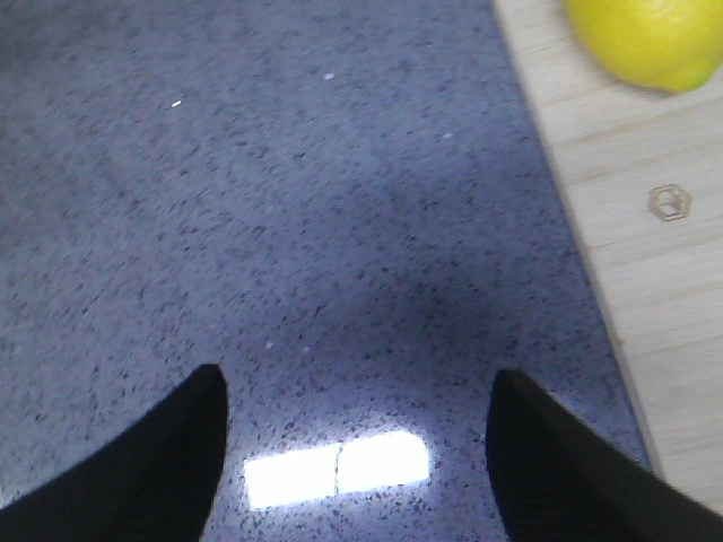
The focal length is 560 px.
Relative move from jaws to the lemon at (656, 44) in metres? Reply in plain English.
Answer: To touch the lemon at (656, 44), the robot must shift its gripper 0.12 m to the right, 0.07 m up and 0.13 m forward.
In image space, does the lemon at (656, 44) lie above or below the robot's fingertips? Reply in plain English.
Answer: The lemon at (656, 44) appears above the robot's fingertips in the 2D image.
